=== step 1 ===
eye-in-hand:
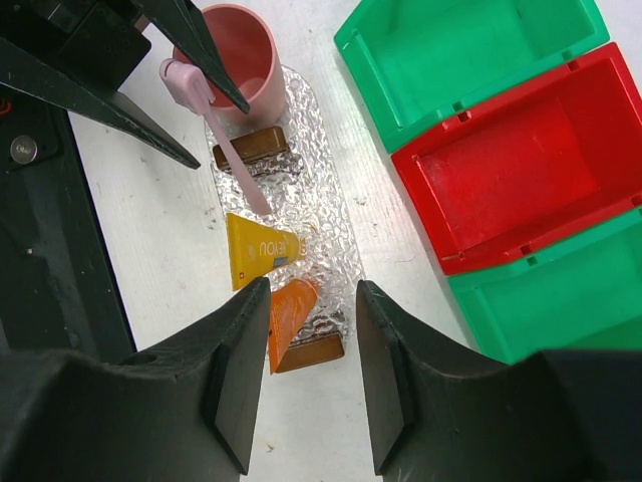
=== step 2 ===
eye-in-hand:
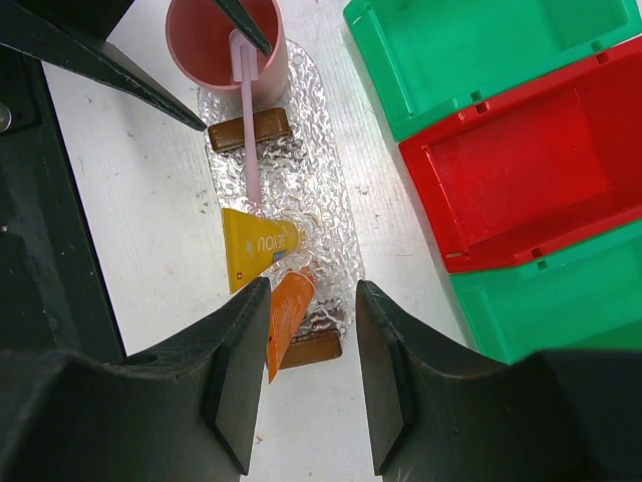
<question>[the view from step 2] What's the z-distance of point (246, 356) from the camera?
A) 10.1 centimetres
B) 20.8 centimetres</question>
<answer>A</answer>
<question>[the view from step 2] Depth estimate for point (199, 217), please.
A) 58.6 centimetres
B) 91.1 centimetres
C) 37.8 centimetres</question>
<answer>C</answer>
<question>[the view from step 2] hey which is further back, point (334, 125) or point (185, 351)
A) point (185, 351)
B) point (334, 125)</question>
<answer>B</answer>
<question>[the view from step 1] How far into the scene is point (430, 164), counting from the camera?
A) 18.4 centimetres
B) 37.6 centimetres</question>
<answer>B</answer>
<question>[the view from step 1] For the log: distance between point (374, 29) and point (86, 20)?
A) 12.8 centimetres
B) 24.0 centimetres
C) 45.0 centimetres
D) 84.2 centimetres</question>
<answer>B</answer>
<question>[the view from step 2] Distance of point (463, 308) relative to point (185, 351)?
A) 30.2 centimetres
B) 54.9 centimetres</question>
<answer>A</answer>
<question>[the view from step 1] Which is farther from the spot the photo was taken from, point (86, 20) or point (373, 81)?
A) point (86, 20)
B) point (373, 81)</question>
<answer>B</answer>
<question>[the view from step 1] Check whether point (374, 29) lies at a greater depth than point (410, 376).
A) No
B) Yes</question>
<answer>B</answer>
